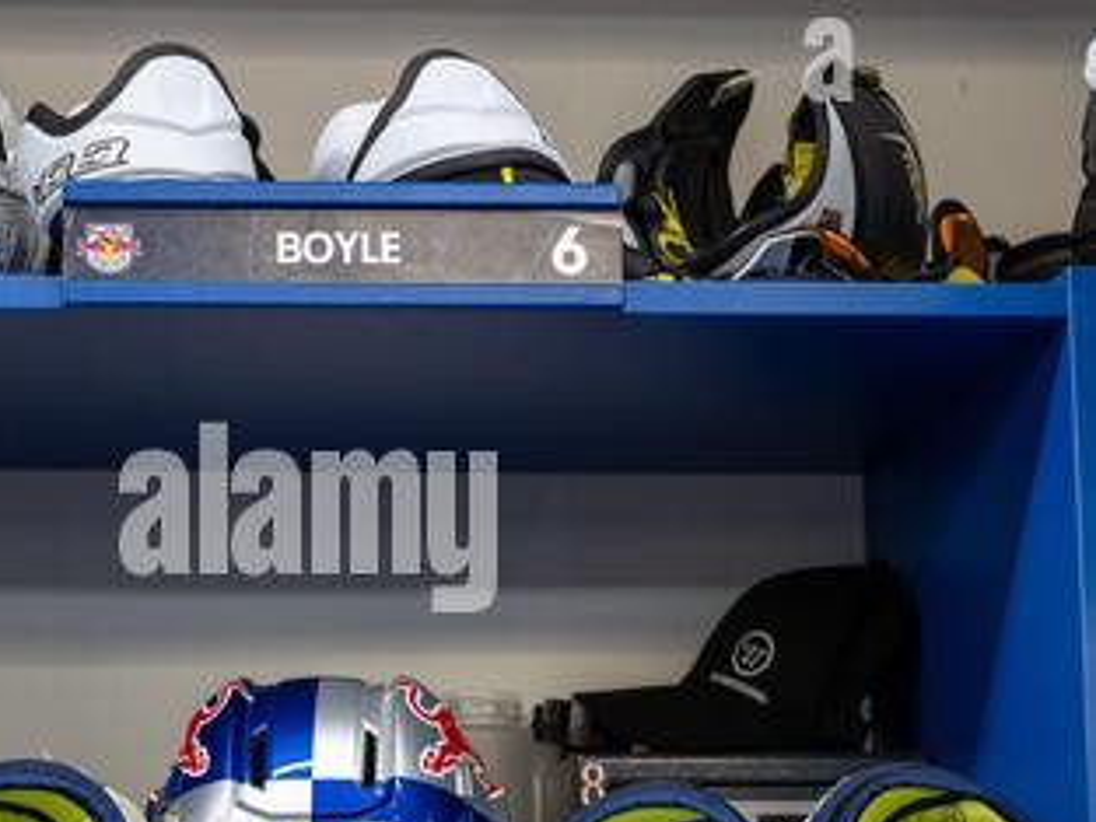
So how far away from us is the blue metal shelf @ <309, 369> in this picture? I need it in meters. A rough figure will do. 2.2
So how far away from us is the black baseball cap @ <786, 673> in this picture? I need it in meters. A rough figure will do. 2.3
So how far away from us is the upper shelf of locker @ <320, 292> in this picture? I need it in meters. A rough figure will do. 2.1
How far off is the black baseball cap @ <786, 673> from the blue metal shelf @ <309, 369>? I need it in meters. A rough figure will do. 0.4
